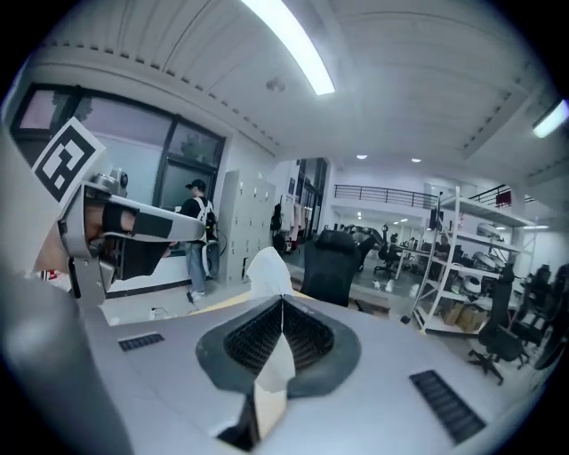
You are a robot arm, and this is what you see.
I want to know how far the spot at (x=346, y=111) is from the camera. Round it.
Close to 5 ft.
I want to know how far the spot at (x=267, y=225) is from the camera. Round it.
Close to 8 ft.
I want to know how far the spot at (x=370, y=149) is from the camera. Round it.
Close to 6 ft.
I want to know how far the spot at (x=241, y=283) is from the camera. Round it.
Close to 7 ft.
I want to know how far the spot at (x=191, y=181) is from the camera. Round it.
Close to 6 ft.
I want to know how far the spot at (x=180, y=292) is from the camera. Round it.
Close to 5 ft.
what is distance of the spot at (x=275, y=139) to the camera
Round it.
8 ft, roughly.
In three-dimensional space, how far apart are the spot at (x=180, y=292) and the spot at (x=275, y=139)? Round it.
Just about 10 ft.
